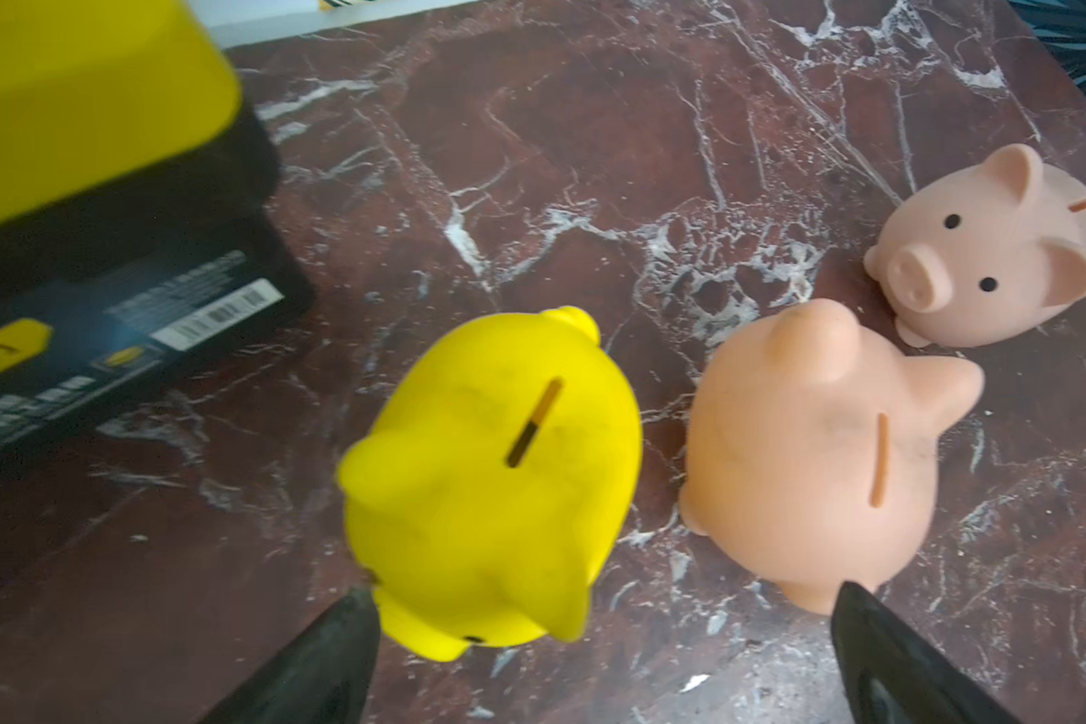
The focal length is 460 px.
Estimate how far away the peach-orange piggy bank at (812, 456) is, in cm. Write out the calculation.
True size ≈ 10.4 cm
Edge pixels: (760, 575), (869, 330)
Size in the image = √((869 - 760)² + (575 - 330)²) = 268 px
Depth = focal length × true size / size in the image = 460 × 10.4 / 268 = 17.9 cm
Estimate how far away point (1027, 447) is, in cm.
31.9
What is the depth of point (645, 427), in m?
0.258
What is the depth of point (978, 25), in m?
0.472
